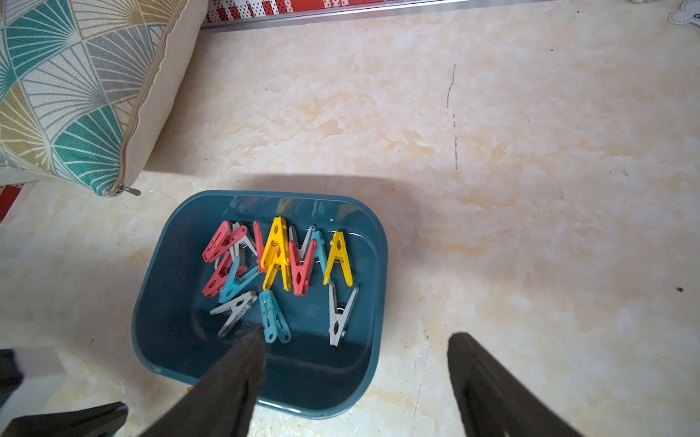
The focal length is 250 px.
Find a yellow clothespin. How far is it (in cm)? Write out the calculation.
Pixel: (275, 254)
Edge pixels: (262, 255), (289, 253)
Size in the image = √((289 − 262)² + (255 − 253)²) = 27 px
Physical size ≈ 3.1 cm
Depth = focal length × physical size ÷ size in the image = 250 × 3.1 ÷ 27 = 28.7 cm
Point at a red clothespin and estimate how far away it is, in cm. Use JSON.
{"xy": [300, 269], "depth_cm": 25.6}
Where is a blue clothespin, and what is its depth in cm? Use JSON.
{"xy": [275, 326], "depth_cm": 24.9}
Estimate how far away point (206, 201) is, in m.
0.278
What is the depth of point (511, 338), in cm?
22.1
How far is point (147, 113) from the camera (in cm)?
32.2
